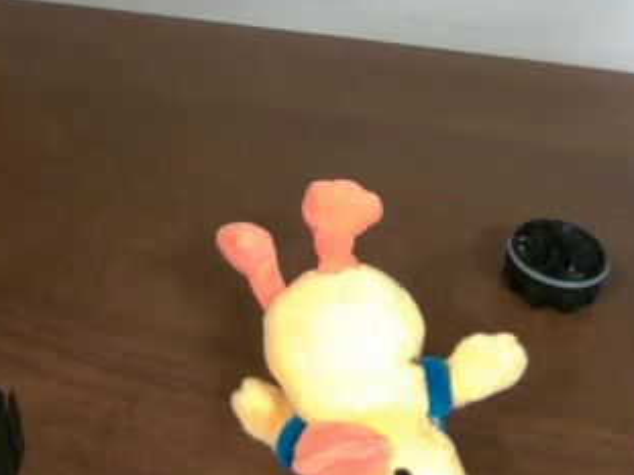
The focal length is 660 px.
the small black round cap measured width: 51 mm
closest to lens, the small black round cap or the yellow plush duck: the yellow plush duck
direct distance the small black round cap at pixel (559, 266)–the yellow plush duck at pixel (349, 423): 173 mm
